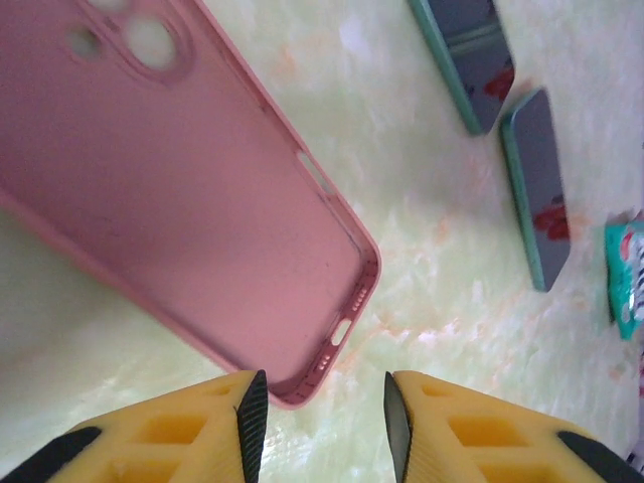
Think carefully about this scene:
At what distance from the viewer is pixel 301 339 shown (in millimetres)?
153

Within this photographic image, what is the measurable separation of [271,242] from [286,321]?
3.0 cm

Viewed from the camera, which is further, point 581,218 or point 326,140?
point 581,218

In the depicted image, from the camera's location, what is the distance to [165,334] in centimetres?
11.8

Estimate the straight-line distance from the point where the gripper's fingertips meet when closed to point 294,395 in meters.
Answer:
0.061

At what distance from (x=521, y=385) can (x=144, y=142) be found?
30.4cm

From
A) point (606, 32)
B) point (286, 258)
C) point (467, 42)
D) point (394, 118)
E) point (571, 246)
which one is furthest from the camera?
point (606, 32)

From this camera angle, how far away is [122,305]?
109mm

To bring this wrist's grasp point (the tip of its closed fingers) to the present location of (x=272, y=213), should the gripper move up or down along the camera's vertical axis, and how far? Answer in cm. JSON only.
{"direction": "up", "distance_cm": 4.0}

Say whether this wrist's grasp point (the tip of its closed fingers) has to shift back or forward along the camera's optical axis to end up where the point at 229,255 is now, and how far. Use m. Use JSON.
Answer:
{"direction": "forward", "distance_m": 0.036}

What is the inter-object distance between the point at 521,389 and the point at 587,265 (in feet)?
0.606

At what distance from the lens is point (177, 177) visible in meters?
0.119

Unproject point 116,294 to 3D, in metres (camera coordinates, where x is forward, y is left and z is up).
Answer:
(0.109, 0.057, -0.015)

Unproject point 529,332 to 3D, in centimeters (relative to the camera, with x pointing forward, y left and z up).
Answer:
(30.4, -16.1, -7.1)

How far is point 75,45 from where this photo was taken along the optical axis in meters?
0.101

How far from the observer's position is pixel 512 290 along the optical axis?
0.925 feet

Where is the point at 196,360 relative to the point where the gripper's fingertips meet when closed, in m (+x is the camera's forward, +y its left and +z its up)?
(0.029, 0.041, -0.008)

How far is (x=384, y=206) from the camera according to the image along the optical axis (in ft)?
0.608

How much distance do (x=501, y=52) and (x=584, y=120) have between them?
20.9 cm

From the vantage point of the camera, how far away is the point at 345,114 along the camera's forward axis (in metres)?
0.167

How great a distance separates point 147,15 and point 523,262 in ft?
0.926

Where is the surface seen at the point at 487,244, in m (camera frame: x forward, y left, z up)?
(0.255, -0.107, -0.002)

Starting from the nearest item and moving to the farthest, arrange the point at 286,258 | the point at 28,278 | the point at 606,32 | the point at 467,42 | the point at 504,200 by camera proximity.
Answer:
the point at 28,278, the point at 286,258, the point at 467,42, the point at 504,200, the point at 606,32

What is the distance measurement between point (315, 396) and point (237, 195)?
85 millimetres

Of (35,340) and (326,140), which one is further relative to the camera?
(326,140)

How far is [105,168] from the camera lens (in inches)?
4.17

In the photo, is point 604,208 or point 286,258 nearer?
point 286,258
